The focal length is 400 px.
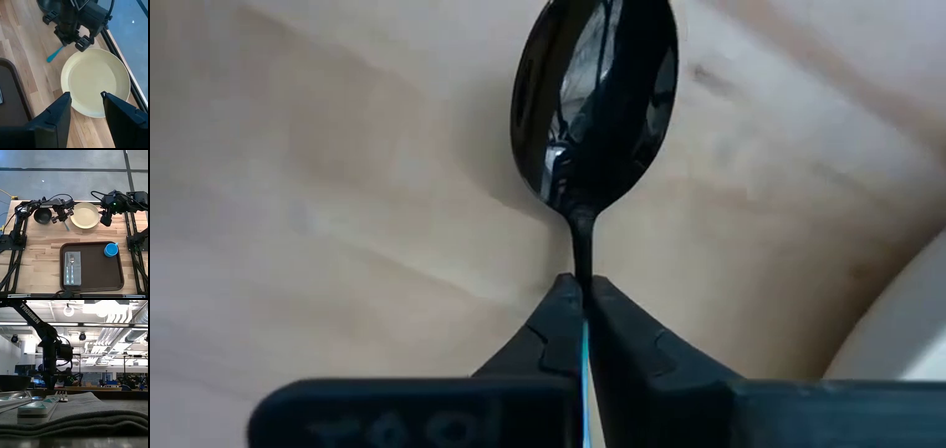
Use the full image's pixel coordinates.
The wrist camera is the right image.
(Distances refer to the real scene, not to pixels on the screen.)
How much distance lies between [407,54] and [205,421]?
0.13m

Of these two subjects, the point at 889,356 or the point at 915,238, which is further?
the point at 915,238

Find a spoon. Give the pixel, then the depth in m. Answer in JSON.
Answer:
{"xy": [593, 92], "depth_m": 0.084}

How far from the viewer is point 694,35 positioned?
0.290 ft

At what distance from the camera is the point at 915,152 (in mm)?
101

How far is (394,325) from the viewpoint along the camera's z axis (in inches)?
4.54

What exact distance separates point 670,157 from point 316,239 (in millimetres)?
93

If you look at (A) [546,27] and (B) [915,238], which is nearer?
(A) [546,27]

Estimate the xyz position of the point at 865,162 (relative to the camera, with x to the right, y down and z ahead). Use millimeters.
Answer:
(81, -17, 102)

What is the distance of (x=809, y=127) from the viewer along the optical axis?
0.320ft

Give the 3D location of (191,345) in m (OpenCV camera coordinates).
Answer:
(-0.104, 0.034, 0.115)

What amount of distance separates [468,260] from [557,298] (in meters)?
0.03

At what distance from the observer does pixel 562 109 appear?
0.09m

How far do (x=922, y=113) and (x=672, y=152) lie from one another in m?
0.06

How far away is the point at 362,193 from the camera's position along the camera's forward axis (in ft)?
0.33

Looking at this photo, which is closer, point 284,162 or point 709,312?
point 284,162

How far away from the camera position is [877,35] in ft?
0.29

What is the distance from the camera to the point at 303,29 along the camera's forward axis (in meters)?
0.08
